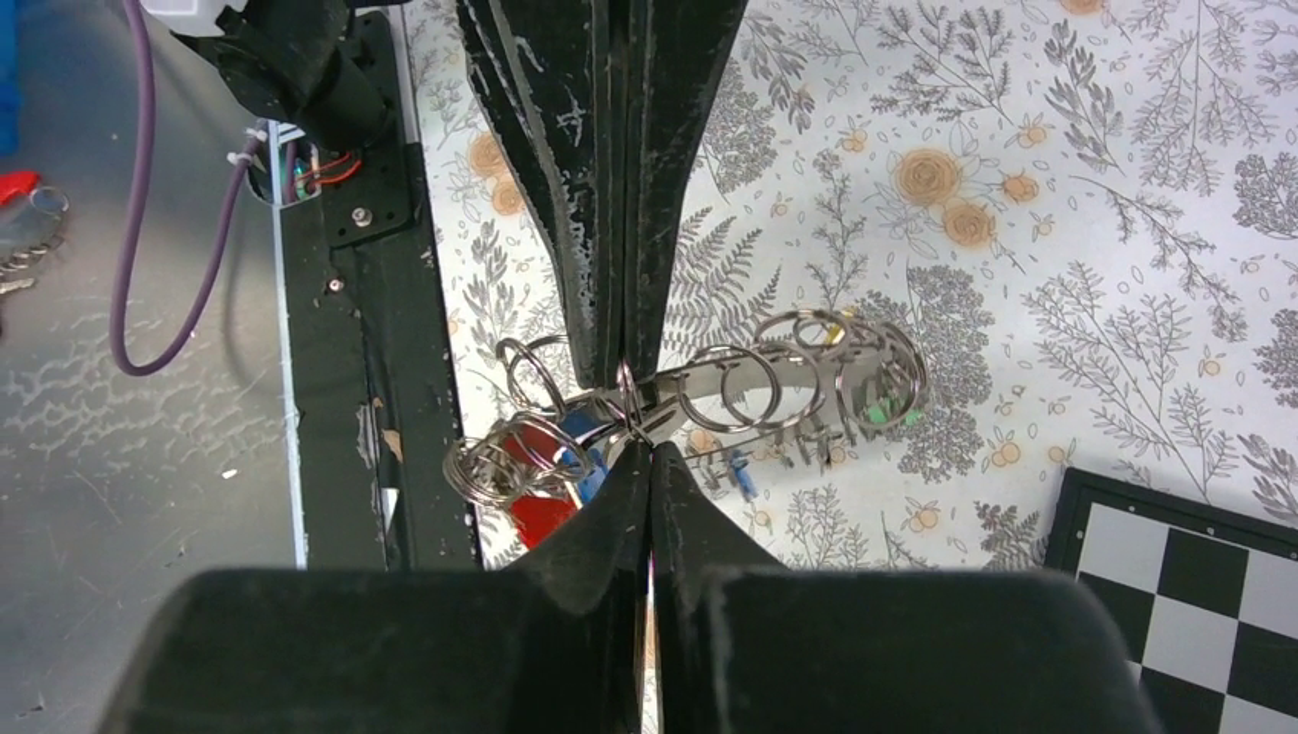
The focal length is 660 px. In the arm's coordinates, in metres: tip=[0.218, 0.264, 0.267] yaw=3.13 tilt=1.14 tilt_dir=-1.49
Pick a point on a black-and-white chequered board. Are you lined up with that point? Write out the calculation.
Black-and-white chequered board: pixel (1187, 566)
Spot straight below the gripper: (741, 513)
Gap right in the image ≈ 0.223 m
Gap up in the image ≈ -0.030 m
Image right, in the arm's axes = (cos(yaw), sin(yaw)) = (cos(3.13), sin(3.13)) = (-1.000, 0.012)
Image up, in the arm's axes = (-sin(yaw), cos(yaw)) = (-0.012, -1.000)
Move = gap right × image right + gap up × image up = 0.223 × (-1.000, 0.012) + (-0.030) × (-0.012, -1.000) = (-0.223, 0.033) m
Target = tip + move = (0.218, 0.264) + (-0.223, 0.033) = (-0.005, 0.297) m
Length of the move = √((-0.223)² + 0.033²) = 0.225 m
Lined up (within 0.02 m)? 0.225 ≥ 0.02, so no
